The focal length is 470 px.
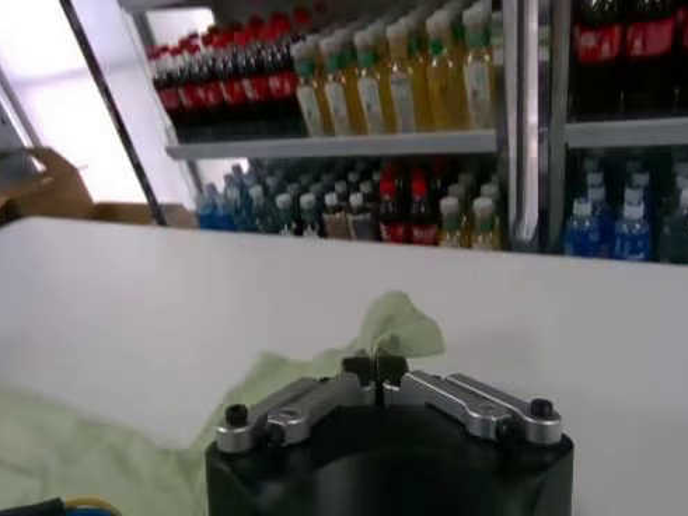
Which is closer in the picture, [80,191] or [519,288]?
[519,288]

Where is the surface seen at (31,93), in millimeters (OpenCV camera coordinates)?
(-1660, -875, 2530)

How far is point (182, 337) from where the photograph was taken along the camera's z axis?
1.207ft

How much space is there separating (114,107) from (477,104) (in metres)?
0.870

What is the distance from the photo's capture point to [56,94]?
8.011 feet

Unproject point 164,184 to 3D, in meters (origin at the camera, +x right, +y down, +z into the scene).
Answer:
(-0.916, -0.376, 2.417)

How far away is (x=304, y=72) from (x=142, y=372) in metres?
0.784

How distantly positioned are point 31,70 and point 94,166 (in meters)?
0.533

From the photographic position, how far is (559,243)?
907 mm

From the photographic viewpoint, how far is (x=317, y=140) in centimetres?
100.6

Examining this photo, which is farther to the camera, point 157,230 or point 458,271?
point 157,230

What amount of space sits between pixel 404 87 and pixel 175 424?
2.471ft

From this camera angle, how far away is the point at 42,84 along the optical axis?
2.454 meters

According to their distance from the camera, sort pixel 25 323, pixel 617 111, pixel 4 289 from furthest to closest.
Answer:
1. pixel 617 111
2. pixel 4 289
3. pixel 25 323

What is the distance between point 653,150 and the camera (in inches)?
34.62

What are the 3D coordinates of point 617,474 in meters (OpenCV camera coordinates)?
(0.123, 0.097, 0.202)

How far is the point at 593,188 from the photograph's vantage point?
870 mm

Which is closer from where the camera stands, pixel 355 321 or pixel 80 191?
pixel 355 321

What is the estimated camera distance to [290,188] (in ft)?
3.968

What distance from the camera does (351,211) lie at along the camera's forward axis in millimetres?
1075

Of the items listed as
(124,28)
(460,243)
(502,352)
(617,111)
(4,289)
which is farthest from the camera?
(124,28)

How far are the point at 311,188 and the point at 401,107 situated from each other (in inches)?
14.40

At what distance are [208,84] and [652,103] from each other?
904 millimetres
